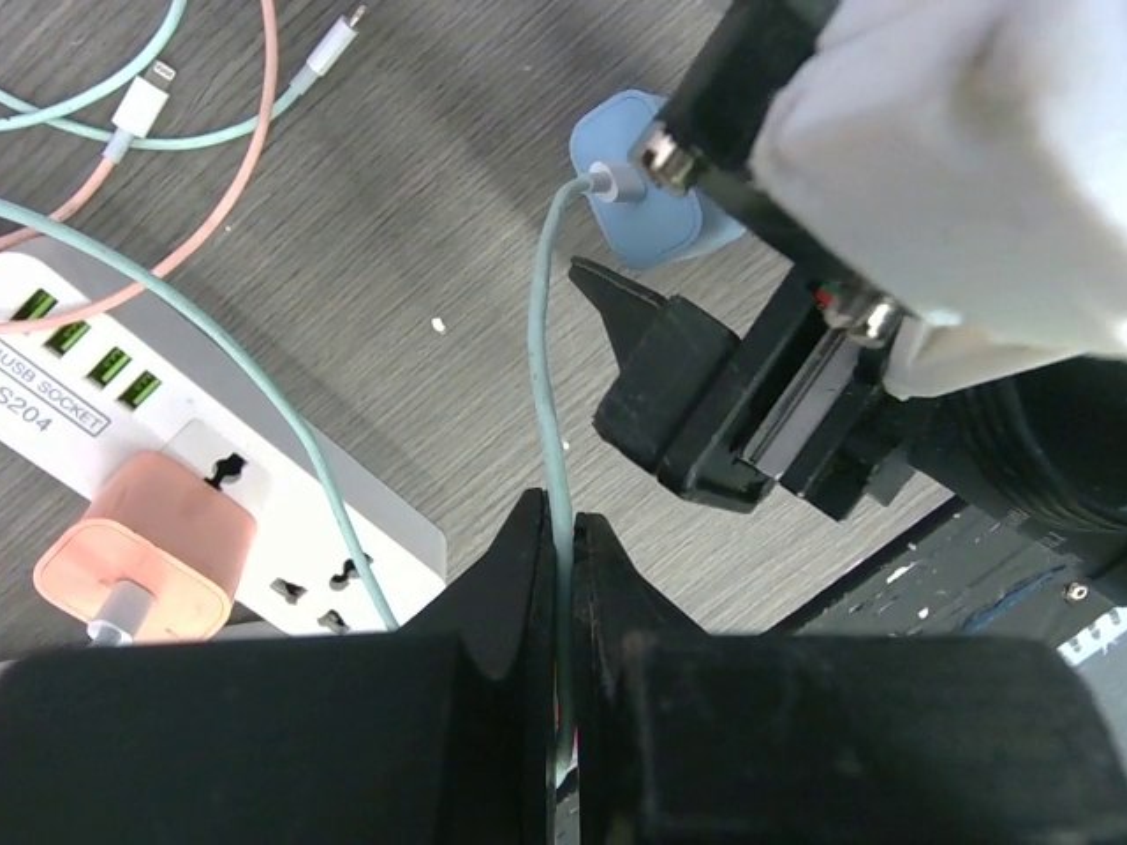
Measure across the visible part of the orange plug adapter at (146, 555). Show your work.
True size ≈ 4.2 cm
Endpoints: (89, 508), (226, 621)
Size in the image = √((226 - 89)² + (621 - 508)²) = 178 px
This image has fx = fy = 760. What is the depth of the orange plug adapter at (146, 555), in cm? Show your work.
Depth = focal length × true size / size in the image = 760 × 4.2 / 178 = 17.9 cm
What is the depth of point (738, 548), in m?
0.31
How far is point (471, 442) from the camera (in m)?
0.27
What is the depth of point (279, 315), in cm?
23.6
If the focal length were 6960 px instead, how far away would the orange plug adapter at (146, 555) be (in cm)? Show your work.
Depth = focal length × true size / size in the image = 6960 × 4.2 / 178 = 164.2 cm
